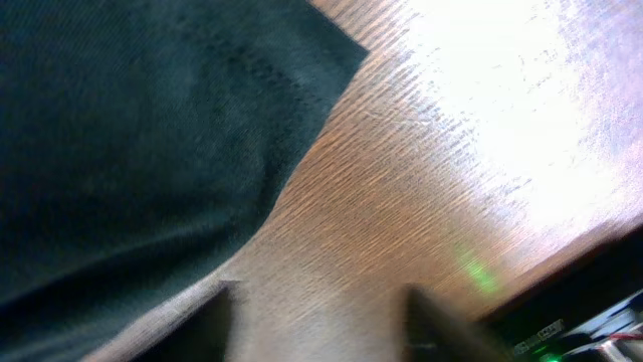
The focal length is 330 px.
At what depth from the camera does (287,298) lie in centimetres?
15.5

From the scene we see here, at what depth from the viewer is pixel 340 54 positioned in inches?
3.65

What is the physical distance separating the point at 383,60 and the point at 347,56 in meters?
0.01

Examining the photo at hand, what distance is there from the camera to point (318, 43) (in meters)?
0.09

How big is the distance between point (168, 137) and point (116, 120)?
14 mm

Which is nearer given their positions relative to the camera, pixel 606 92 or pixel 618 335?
pixel 606 92

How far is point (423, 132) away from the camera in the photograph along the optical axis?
0.392 ft

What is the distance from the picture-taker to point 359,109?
107 mm

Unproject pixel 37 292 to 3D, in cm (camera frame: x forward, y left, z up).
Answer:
(10.6, 9.2, -3.7)

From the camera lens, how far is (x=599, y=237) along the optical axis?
0.20 meters

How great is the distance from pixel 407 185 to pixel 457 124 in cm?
3.0

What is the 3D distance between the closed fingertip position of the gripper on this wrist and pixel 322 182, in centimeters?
4.3

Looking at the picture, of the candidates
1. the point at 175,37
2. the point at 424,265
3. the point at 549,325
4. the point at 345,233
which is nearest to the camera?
the point at 175,37

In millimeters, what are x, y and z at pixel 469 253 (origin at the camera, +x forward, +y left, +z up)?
(175, -81, -40)

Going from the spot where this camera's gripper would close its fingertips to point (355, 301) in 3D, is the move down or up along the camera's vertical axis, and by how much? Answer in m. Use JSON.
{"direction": "down", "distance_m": 0.029}

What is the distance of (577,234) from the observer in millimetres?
195

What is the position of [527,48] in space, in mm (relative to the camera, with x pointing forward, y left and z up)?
(111, -72, 45)

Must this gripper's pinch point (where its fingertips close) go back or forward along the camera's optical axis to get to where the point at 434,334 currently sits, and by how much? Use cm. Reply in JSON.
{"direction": "back", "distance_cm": 2.1}

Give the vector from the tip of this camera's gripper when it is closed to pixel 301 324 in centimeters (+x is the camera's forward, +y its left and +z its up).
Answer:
(7.6, 0.9, -4.1)

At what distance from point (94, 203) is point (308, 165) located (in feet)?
0.22

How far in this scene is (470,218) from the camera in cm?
15.7

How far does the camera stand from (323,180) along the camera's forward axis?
0.394 feet

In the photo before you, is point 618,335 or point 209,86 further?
point 618,335

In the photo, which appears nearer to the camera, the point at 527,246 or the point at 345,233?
the point at 345,233

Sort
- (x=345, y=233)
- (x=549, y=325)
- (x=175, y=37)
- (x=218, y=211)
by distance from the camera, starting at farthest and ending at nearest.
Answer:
(x=549, y=325) > (x=345, y=233) > (x=218, y=211) > (x=175, y=37)

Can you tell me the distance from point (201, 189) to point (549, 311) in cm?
24.2

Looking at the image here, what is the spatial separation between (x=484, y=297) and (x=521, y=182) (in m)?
0.10
